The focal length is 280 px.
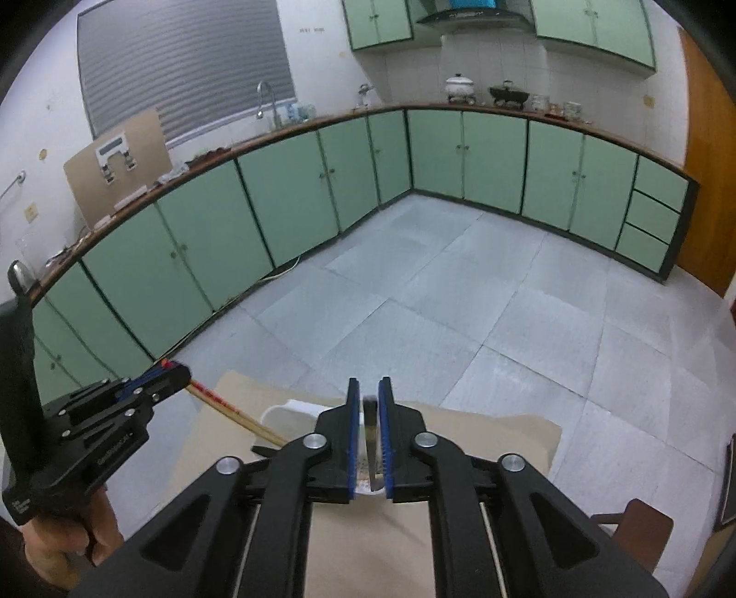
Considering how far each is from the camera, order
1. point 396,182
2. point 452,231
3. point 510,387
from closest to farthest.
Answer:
1. point 510,387
2. point 452,231
3. point 396,182

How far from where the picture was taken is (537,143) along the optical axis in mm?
1265

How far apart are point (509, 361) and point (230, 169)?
4.895 ft

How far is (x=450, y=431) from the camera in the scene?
1.196ft

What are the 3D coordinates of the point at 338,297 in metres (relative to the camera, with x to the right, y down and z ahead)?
(-0.147, -0.080, 1.395)

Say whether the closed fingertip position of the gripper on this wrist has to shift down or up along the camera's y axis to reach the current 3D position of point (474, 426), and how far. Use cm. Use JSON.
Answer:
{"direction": "down", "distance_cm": 12.5}

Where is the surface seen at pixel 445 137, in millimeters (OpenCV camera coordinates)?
(554, -1252, 1680)

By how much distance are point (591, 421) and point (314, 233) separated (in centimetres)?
169.8

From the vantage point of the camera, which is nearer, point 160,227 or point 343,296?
point 160,227

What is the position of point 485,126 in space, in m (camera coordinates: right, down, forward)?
(0.765, -1.217, 1.425)

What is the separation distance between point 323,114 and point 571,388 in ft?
7.779

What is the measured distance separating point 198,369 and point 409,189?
2060 mm

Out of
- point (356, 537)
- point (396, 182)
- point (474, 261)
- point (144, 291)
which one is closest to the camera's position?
point (356, 537)

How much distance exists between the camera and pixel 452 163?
1.795 m

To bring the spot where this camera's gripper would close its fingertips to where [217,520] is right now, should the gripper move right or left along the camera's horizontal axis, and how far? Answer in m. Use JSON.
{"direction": "left", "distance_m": 0.033}

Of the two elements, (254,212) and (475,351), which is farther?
(254,212)

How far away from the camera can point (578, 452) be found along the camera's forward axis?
0.671 meters

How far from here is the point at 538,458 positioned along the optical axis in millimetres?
307

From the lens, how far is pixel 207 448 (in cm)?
38.0

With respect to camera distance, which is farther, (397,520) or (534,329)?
(534,329)

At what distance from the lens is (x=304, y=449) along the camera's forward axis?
7.2cm

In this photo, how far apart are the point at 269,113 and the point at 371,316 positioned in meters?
1.589

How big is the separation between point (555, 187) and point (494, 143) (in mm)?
487

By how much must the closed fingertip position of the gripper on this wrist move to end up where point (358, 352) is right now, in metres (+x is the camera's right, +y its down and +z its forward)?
(-0.040, 0.120, 1.006)

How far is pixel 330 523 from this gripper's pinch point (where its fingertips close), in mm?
290

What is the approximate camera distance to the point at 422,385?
988 millimetres

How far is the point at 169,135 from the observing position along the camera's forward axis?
3.674 ft
